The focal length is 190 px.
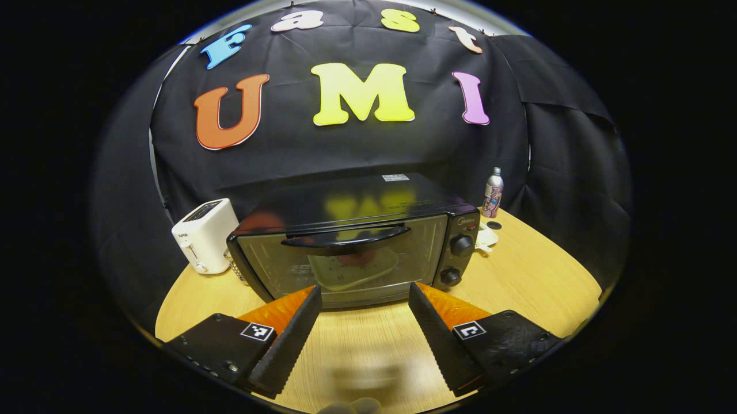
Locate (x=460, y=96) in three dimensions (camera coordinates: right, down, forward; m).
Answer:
(0.351, -0.490, 0.489)

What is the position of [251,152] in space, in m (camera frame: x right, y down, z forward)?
(-0.343, -0.201, 0.447)

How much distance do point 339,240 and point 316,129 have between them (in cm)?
43.6

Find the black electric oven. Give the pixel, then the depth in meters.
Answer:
[352,242], 0.176 meters

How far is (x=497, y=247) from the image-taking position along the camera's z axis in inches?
14.32

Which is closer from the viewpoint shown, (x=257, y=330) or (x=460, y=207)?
(x=257, y=330)

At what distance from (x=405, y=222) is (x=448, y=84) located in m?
0.677

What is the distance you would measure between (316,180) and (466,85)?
697 mm

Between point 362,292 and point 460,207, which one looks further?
point 362,292

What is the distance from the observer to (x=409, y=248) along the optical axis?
0.691 feet

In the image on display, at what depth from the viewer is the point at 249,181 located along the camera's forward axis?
0.471 m

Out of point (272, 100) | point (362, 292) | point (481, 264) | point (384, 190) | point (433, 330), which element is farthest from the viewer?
point (272, 100)

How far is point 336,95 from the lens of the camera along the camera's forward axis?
0.446m

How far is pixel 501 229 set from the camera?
0.432 metres

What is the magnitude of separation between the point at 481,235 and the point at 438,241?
0.270m

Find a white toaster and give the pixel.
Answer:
[204,234]

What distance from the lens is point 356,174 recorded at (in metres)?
0.531

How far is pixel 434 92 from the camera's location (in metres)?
0.486

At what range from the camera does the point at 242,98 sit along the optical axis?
1.227 feet
